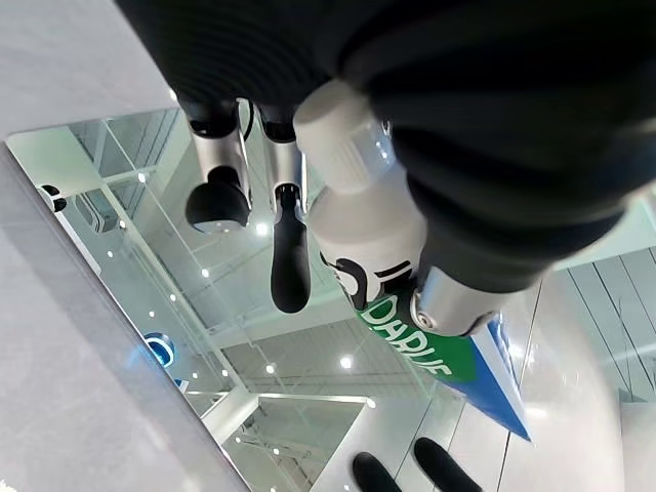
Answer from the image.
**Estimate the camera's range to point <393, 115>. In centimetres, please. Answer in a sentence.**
Measured from the camera, point <393, 115> is 6.0 cm away.

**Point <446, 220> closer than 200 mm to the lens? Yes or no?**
Yes.

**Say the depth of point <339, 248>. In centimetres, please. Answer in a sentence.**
Point <339, 248> appears at a camera distance of 10.3 cm.

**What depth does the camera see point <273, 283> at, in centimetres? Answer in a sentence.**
Seen from the camera, point <273, 283> lies at a depth of 13.3 cm.

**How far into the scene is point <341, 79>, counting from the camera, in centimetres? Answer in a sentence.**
The camera is separated from point <341, 79> by 6.3 cm.

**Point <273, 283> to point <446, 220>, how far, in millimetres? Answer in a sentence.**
The direct distance between point <273, 283> and point <446, 220> works out to 81 mm.

